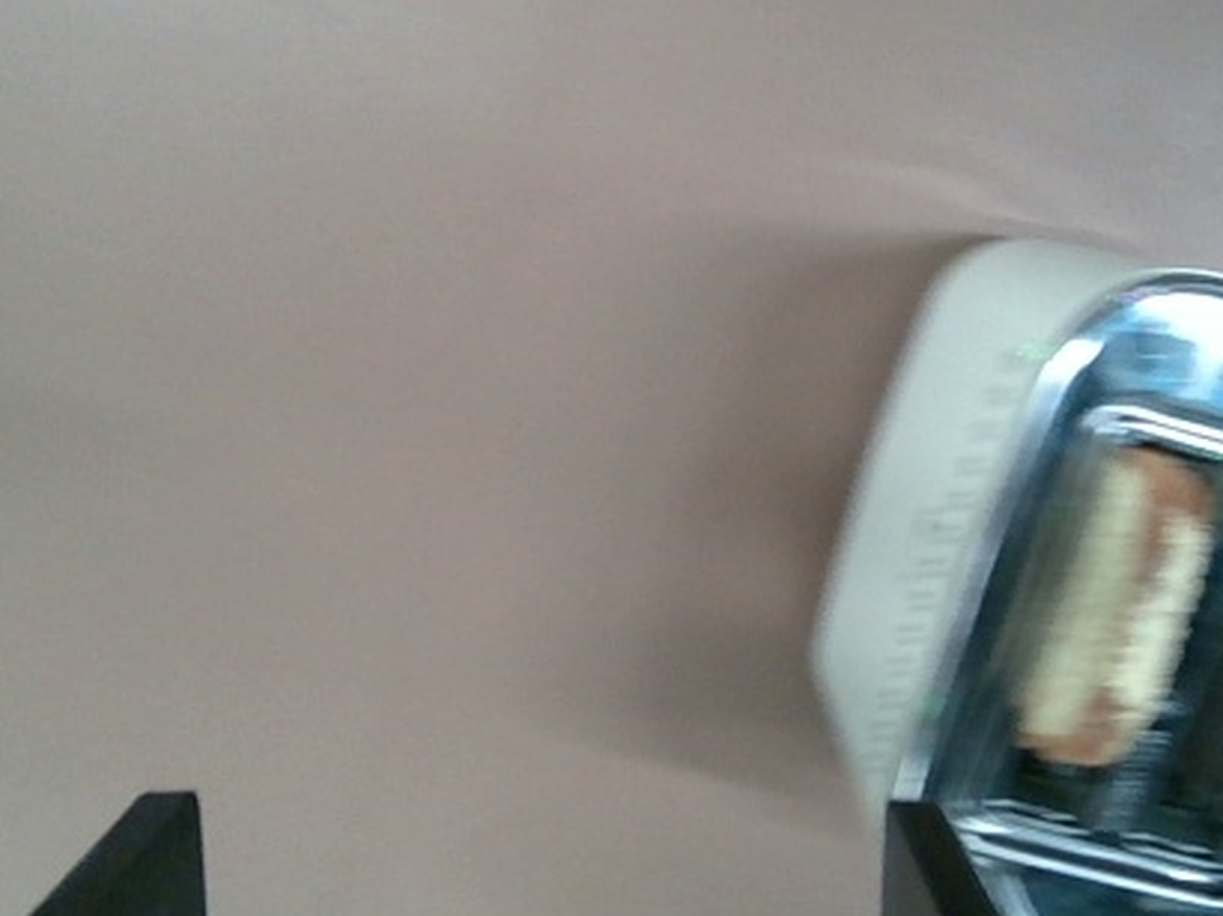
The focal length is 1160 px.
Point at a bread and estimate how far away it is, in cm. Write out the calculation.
Location: (1117, 616)
Opposite edges: (1065, 762), (1168, 454)
Span in pixels = sqrt((1168 - 1065)^2 + (762 - 454)^2) = 325 px
Real span: about 11.3 cm
Depth = focal length * real span / span in pixels = 1160 * 11.3 / 325 = 40.3 cm
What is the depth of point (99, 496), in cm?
55.2
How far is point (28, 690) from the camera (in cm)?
57.3
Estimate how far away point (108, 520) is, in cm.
55.5
